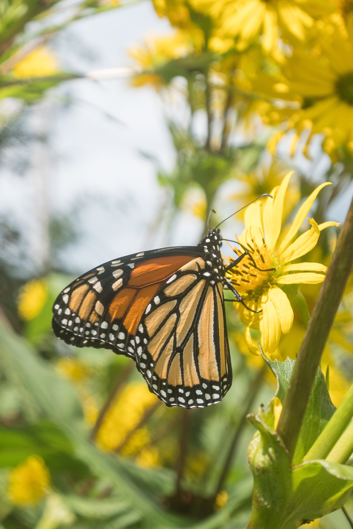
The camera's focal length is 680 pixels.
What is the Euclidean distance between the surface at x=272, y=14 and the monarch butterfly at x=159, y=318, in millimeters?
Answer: The estimated distance from the monarch butterfly at x=159, y=318 to the surface at x=272, y=14 is 112 mm.
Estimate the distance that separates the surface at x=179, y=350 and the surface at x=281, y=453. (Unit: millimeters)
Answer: The 3D distance between the surface at x=179, y=350 and the surface at x=281, y=453 comes to 64 mm.
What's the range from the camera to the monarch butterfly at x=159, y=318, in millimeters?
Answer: The depth of the monarch butterfly at x=159, y=318 is 190 mm.
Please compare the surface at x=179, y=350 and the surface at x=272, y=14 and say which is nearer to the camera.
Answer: Of the surface at x=179, y=350 and the surface at x=272, y=14, the shallower in depth is the surface at x=179, y=350.
